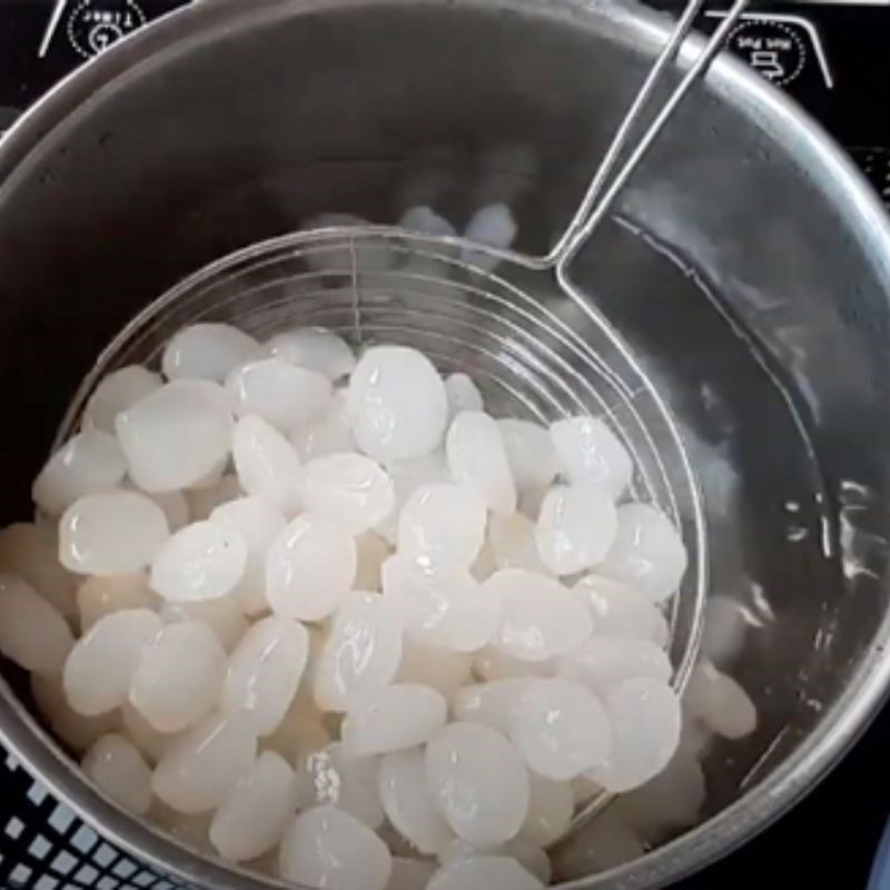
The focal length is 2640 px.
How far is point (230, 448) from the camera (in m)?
0.691
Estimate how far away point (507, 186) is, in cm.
71.3
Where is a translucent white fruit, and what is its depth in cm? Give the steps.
Location: (477, 782)
Edges: (448, 724), (505, 840)
Span in the image = √((505 - 448)² + (840 - 724)²) = 129 px
Real span ≈ 3.1 cm
Distance = focal length × real span / span in the image = 2640 × 3.1 / 129 = 63.4 cm
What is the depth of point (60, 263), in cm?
67.1
